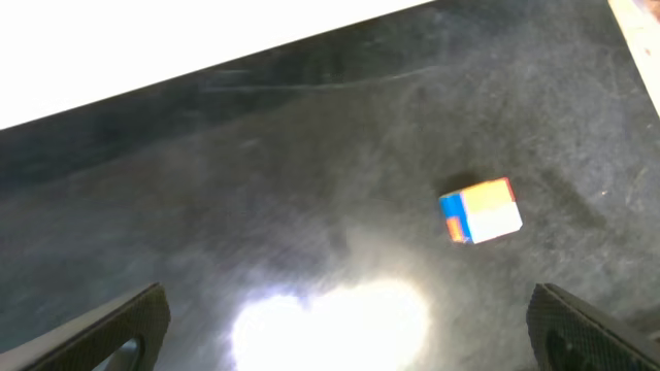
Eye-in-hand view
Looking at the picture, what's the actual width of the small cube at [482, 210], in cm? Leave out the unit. 6.9
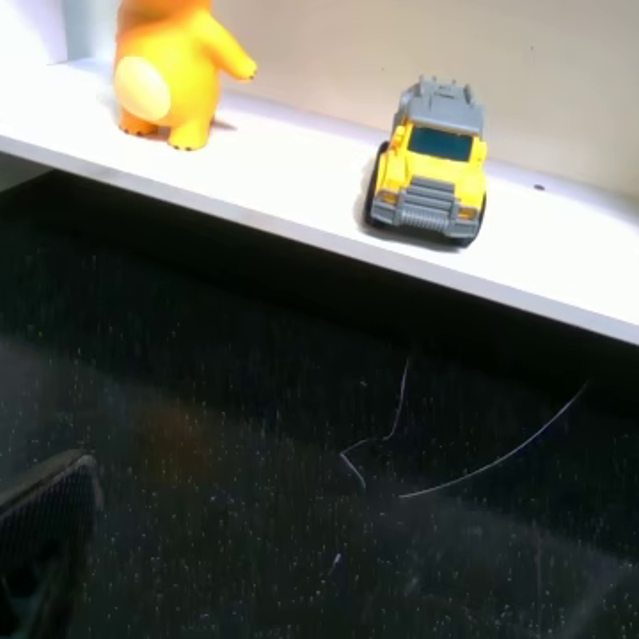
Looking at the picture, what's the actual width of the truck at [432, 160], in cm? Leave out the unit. 5.5
